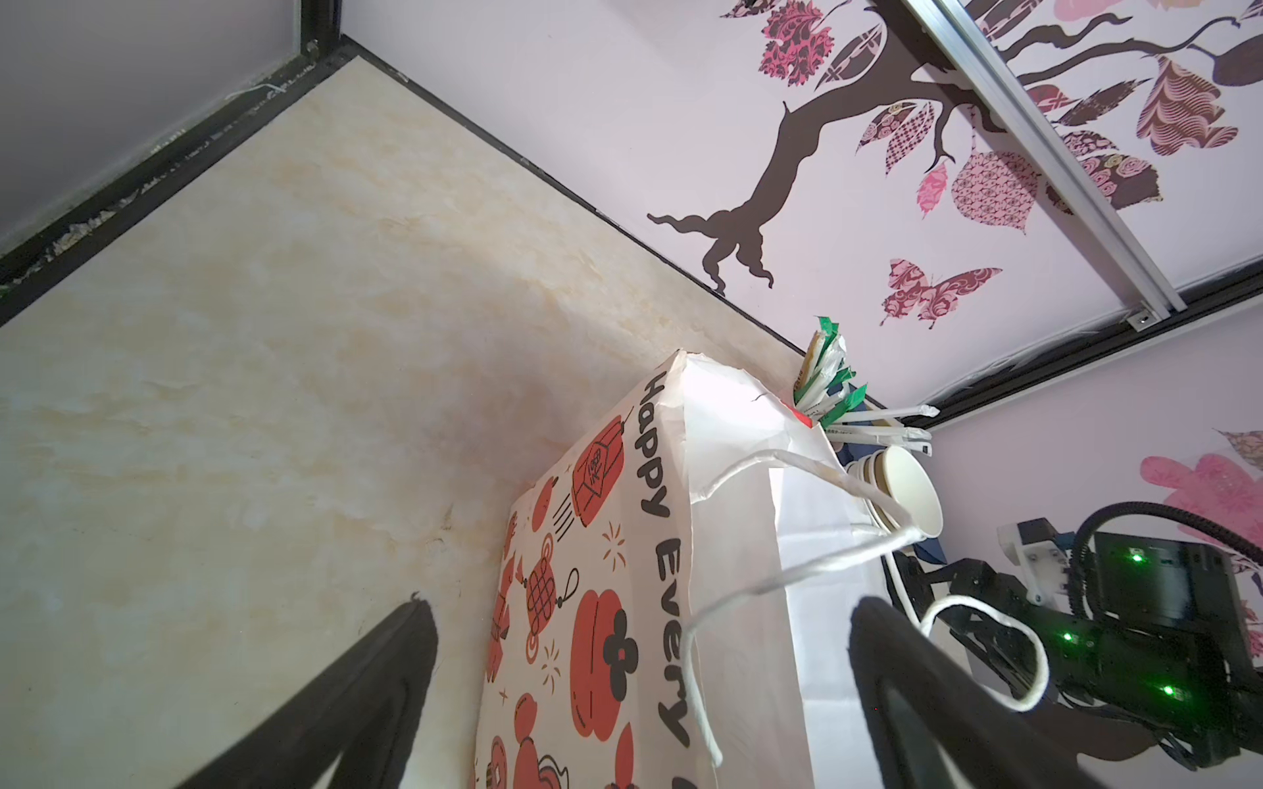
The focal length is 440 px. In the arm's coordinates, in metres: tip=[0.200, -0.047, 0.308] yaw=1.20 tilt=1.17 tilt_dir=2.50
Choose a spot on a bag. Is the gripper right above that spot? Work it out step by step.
Bag: at (600, 614)
Where the gripper would land: (404, 686)
Offset right in the image: about 0.051 m
Offset up in the image: about 0.022 m
Image right, in the arm's axes = (cos(yaw), sin(yaw)) = (cos(1.20), sin(1.20)) = (0.362, 0.932)
Image up, in the arm's axes = (-sin(yaw), cos(yaw)) = (-0.932, 0.362)
Move = offset right * image right + offset up * image up = 0.051 * (0.362, 0.932) + 0.022 * (-0.932, 0.362) = (-0.002, 0.055) m
Target = tip + move = (0.200, -0.047) + (-0.002, 0.055) = (0.198, 0.008) m
Distance to move = sqrt((-0.002)^2 + 0.055^2) = 0.055 m
Lined up (within 0.02 m)? 0.055 >= 0.02, so no
